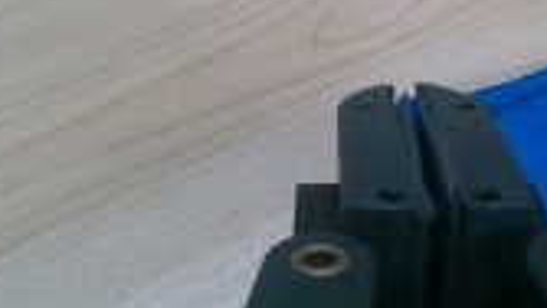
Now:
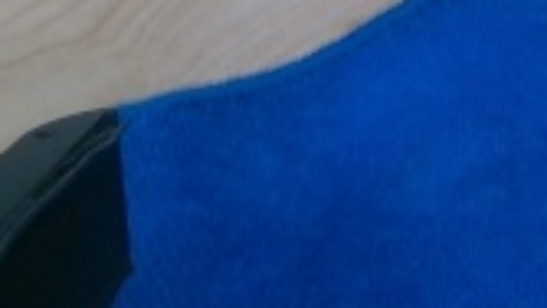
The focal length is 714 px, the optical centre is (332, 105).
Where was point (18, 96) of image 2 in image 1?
out of view
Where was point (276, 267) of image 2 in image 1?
out of view
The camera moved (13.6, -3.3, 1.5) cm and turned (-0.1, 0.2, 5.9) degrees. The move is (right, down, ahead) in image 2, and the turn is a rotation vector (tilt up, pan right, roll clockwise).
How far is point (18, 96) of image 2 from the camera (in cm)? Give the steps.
Same point in image 1: out of view, so can't triangulate
Depth ≈ 16.5 cm
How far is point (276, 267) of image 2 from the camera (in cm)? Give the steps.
Same point in image 1: out of view, so can't triangulate
Depth ≈ 13.3 cm
